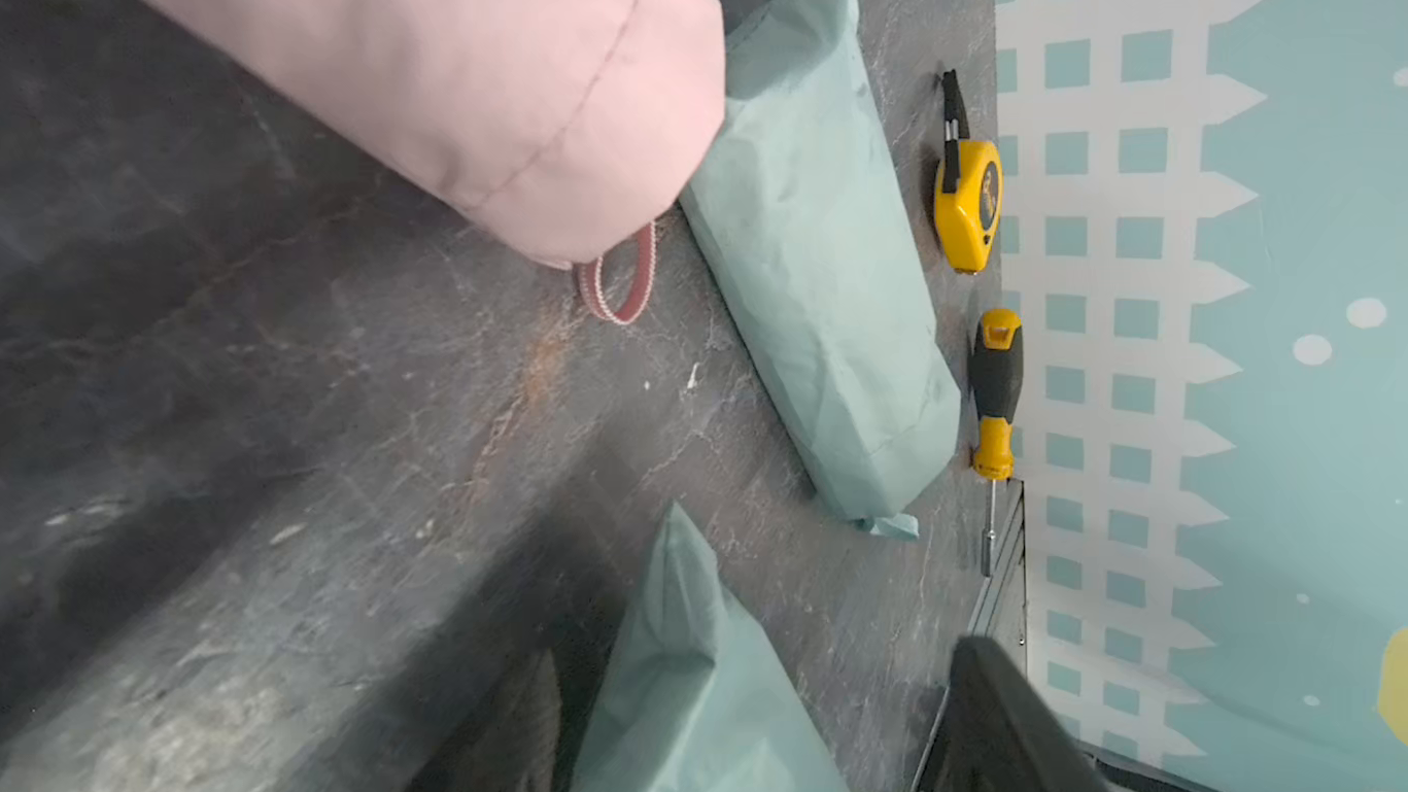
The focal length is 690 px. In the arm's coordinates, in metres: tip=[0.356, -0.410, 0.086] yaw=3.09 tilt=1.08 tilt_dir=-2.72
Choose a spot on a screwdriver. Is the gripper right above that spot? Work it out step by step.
Screwdriver: pixel (1000, 332)
Where the gripper would land: (434, 575)
Gap right in the image ≈ 0.381 m
Gap up in the image ≈ 0.013 m
Image right, in the arm's axes = (cos(yaw), sin(yaw)) = (cos(3.09), sin(3.09)) = (-0.999, 0.052)
Image up, in the arm's axes = (-sin(yaw), cos(yaw)) = (-0.052, -0.999)
Move = gap right × image right + gap up × image up = 0.381 × (-0.999, 0.052) + 0.013 × (-0.052, -0.999) = (-0.381, 0.007) m
Target = tip + move = (0.356, -0.410) + (-0.381, 0.007) = (-0.025, -0.403) m
Distance to move = √((-0.381)² + 0.007²) = 0.381 m
Lined up (within 0.02 m)? 0.381 ≥ 0.02, so no
